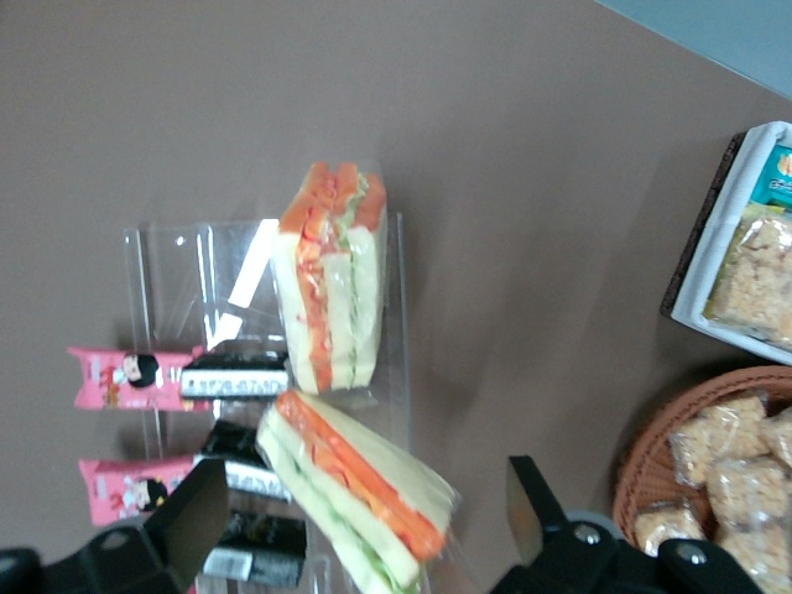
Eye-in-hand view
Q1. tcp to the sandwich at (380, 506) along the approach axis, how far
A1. Approx. 97 mm.

